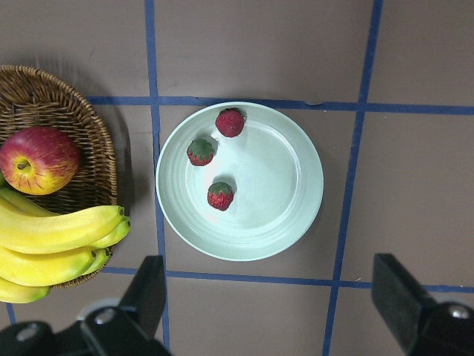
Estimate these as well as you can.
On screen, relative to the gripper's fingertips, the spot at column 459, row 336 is lower.
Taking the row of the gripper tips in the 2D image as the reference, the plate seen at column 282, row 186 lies above it.
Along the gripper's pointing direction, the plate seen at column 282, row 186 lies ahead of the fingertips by 26.2 cm.
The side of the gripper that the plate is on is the right.
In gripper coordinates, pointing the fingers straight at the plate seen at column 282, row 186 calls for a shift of 3.1 cm right and 2.7 cm down.
